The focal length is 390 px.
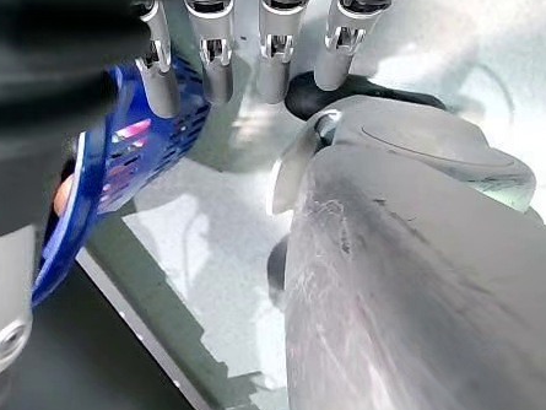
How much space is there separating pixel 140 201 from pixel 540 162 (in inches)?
23.44

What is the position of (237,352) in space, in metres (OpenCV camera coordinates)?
(-0.067, 0.269, 0.716)

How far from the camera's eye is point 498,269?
0.07 meters

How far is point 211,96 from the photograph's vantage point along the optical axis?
0.569 feet

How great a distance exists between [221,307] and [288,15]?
0.62m

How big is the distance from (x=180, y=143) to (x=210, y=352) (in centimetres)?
41.9

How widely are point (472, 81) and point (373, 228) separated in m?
0.52

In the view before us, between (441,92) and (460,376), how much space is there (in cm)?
55.3

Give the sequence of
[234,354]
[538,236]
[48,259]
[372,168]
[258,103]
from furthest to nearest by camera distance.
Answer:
[234,354]
[258,103]
[48,259]
[372,168]
[538,236]

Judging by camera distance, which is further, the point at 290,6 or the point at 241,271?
the point at 241,271

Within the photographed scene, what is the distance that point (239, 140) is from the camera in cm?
60.5

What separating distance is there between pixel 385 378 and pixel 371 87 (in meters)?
0.53

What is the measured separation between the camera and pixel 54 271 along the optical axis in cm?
26.9

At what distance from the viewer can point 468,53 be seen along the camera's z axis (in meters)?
0.52

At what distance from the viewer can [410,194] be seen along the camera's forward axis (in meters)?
0.10

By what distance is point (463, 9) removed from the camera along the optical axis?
1.667 feet

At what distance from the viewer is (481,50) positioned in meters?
0.52

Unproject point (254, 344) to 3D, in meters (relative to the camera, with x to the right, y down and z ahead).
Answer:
(-0.035, 0.248, 0.703)

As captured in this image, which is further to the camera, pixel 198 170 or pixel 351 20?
pixel 198 170

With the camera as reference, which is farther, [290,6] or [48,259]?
[48,259]

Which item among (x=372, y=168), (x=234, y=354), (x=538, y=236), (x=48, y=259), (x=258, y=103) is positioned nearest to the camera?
(x=538, y=236)

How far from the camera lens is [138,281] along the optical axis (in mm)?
717

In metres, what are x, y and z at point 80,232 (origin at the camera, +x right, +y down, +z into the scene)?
(-0.133, 0.019, 0.259)
